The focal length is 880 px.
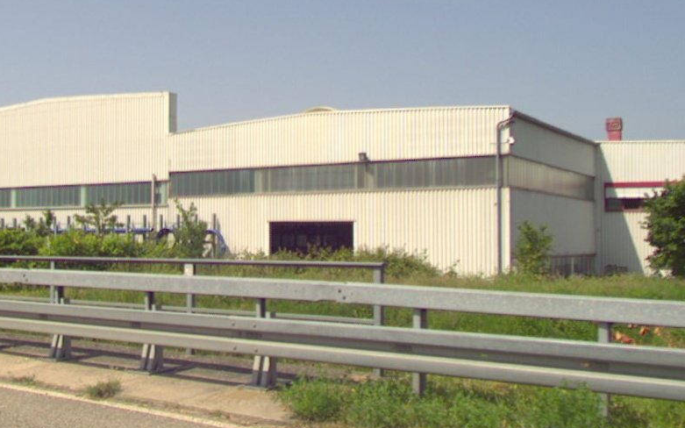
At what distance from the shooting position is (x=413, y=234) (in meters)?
44.0

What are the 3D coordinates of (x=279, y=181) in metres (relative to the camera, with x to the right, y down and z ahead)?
(-3.43, -1.73, 47.55)

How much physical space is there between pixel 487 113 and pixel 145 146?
2034 centimetres

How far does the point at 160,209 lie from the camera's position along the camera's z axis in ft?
167

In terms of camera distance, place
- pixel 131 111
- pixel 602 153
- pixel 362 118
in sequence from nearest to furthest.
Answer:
pixel 362 118
pixel 131 111
pixel 602 153

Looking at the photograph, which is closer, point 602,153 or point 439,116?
point 439,116

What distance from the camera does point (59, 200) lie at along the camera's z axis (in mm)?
54402

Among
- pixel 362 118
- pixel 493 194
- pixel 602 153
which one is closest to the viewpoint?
pixel 493 194

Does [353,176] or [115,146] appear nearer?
[353,176]

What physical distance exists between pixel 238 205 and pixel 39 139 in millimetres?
16471

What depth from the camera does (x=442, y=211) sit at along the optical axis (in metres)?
43.4

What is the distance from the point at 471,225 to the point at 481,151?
3406 mm

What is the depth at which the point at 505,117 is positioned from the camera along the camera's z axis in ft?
139

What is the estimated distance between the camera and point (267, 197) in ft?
157

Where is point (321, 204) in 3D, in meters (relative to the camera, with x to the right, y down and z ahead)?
(-1.15, -0.48, 46.22)

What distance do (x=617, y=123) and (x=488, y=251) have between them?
931 inches

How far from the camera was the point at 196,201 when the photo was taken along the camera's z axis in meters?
50.0

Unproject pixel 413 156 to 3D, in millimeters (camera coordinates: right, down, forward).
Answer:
(3300, -2753, 44131)

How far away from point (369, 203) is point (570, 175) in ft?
44.9

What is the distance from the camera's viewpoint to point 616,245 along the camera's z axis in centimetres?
5773

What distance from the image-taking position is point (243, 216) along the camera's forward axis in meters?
48.4

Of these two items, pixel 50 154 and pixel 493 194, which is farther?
pixel 50 154

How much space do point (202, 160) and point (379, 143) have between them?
10823mm
